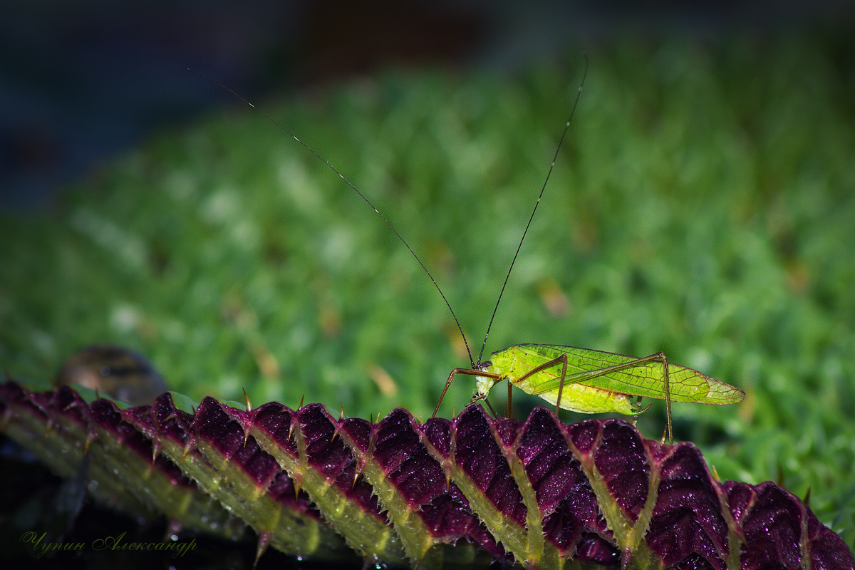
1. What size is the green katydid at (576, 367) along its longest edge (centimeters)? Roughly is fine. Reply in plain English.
Estimated 6 cm.
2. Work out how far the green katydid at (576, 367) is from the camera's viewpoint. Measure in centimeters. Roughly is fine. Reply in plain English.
The green katydid at (576, 367) sits about 9 cm away.
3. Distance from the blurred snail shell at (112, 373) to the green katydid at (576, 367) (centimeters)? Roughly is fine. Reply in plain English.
approx 5 cm
